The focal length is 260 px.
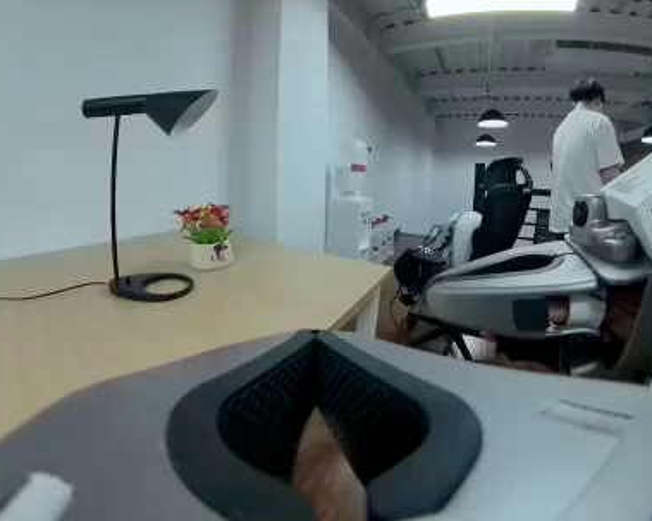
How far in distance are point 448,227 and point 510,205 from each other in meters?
0.373

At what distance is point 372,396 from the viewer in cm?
7.6

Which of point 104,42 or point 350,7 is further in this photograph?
point 350,7

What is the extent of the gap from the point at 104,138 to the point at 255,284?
840mm

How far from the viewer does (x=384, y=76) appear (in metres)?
2.848

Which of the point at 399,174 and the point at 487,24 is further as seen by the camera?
the point at 399,174

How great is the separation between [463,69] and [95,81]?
4.949 meters

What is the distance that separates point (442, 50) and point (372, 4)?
1.538 meters

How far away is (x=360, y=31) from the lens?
2.013 m

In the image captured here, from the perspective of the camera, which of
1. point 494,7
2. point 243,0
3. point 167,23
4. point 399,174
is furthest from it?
point 399,174

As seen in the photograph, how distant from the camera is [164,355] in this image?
359mm

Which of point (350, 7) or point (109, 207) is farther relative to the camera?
point (350, 7)

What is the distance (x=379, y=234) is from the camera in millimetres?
2836

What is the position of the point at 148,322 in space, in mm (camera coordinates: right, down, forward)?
(-323, 128, 429)

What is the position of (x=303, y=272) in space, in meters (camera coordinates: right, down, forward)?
(-0.062, 0.034, 0.726)

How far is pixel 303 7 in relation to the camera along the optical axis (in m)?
1.117

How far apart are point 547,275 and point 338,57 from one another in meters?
2.624

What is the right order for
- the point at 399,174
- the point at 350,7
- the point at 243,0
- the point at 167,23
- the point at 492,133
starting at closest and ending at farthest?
the point at 167,23 → the point at 243,0 → the point at 350,7 → the point at 399,174 → the point at 492,133

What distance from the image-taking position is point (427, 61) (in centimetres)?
321.2

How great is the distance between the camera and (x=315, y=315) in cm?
51.4

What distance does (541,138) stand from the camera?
3888 mm

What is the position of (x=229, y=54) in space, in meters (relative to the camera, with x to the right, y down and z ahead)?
(-0.523, -1.099, 1.059)

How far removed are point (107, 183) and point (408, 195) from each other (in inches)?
165.57
